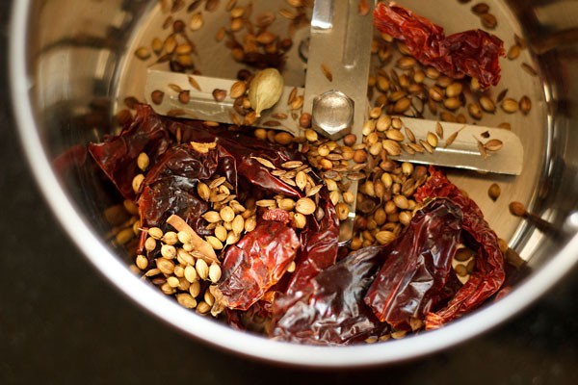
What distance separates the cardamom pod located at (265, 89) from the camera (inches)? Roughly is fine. 9
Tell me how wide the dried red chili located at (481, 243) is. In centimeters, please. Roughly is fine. 2
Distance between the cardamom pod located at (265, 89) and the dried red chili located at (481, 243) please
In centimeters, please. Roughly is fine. 6
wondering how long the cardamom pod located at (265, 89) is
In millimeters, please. 12
